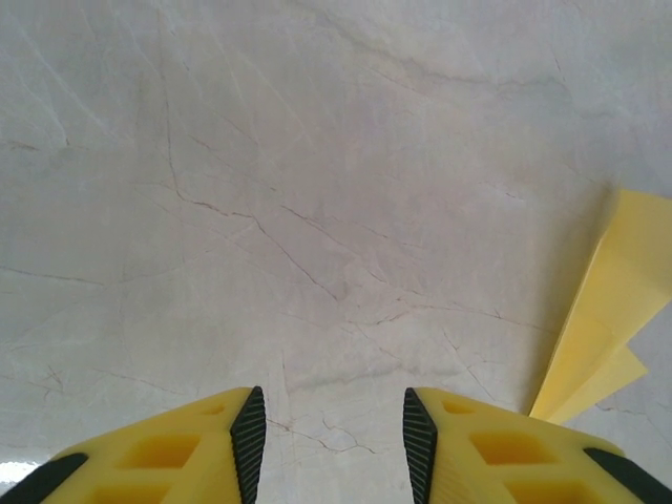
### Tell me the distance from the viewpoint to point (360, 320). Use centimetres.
Approximately 21.9 centimetres

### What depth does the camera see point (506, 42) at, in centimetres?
Approximately 27.9 centimetres

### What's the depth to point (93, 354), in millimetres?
Approximately 167 millimetres

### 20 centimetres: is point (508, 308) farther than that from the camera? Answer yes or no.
Yes

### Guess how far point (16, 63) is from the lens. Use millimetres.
Approximately 163 millimetres

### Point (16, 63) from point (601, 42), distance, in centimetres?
Approximately 38.6 centimetres

